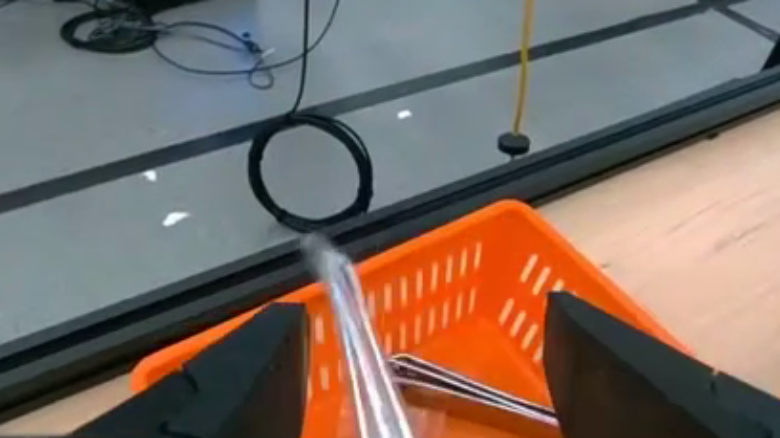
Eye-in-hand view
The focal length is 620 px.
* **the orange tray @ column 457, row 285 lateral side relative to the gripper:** right
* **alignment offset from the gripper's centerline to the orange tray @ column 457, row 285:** 2.6 cm to the right, 6.0 cm down
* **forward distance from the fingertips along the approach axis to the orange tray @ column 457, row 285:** 12.6 cm
